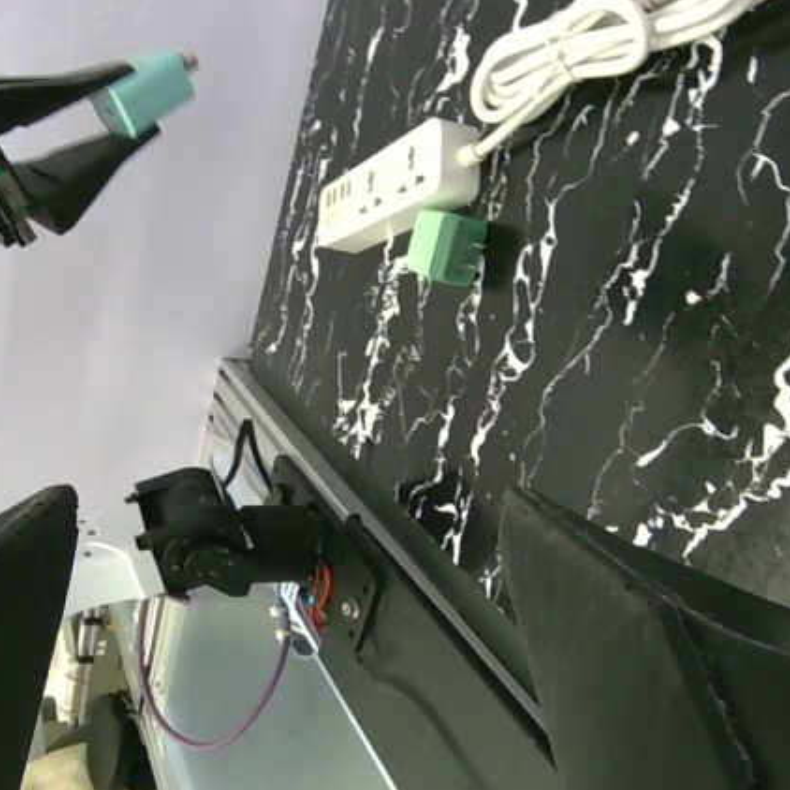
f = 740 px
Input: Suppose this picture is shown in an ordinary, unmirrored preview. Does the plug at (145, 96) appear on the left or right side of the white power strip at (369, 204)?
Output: left
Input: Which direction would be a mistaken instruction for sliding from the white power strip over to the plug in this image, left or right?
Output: right
